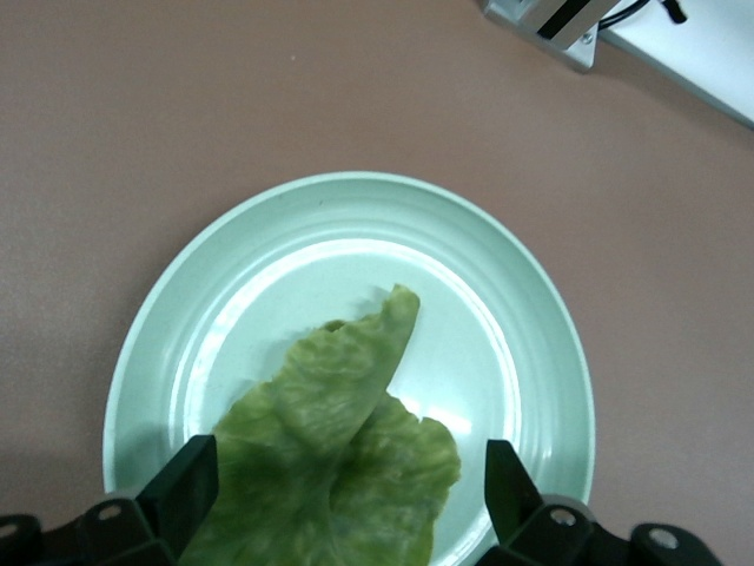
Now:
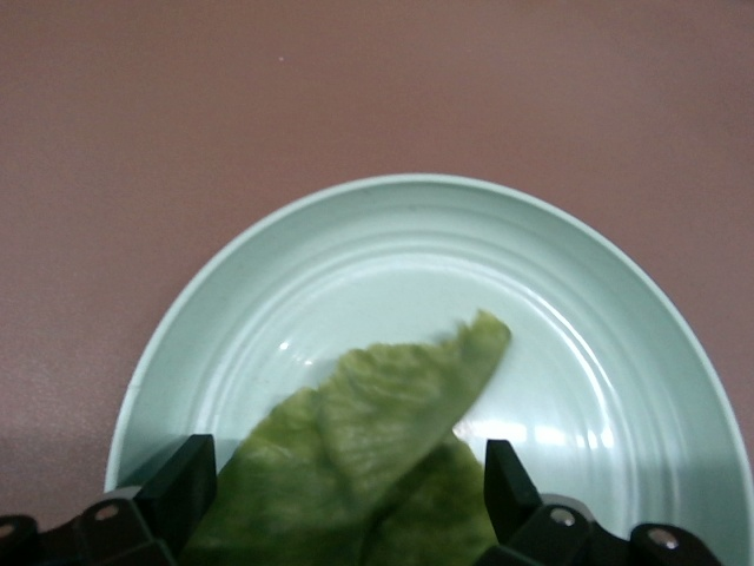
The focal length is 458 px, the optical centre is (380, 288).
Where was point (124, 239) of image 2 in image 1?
[101, 206]
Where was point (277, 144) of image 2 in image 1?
[266, 145]
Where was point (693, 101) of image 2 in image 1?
[619, 194]
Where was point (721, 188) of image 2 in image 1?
[620, 273]
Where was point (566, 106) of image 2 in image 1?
[522, 172]
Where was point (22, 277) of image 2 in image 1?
out of view
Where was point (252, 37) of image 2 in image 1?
[262, 27]
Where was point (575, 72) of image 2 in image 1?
[537, 142]
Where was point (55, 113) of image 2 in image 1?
[44, 53]
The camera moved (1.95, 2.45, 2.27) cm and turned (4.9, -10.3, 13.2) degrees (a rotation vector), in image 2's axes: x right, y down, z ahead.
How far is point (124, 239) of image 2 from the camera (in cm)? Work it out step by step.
Match in image 1: (101, 206)
Lens distortion: small
Corrected for the turn = (101, 206) rotated by (-4.9, 10.3, -13.2) degrees = (199, 302)
Shift in x = 199 - 124 = 75 px
Pixels from centre = 199 - 380 = -181 px
Depth = (focal length × move right - pixels from centre × move ahead) / shift = (458 × 1.95 - (-181) × 2.27) / 75 = (893.1 - (-410.87)) / 75 = 1303.97 / 75 = 17.4 cm
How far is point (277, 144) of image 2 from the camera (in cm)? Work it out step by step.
Match in image 1: (266, 145)
Lens distortion: small
Corrected for the turn = (266, 145) rotated by (-4.9, 10.3, -13.2) degrees = (328, 209)
Shift in y = 209 - 144 = 65 px
Pixels from centre = 209 - 288 = -79 px
Depth = (focal length × move down - pixels from centre × move ahead) / shift = (458 × 2.45 - (-79) × 2.27) / 65 = (1122.1 - (-179.33)) / 65 = 1301.43 / 65 = 20.0 cm
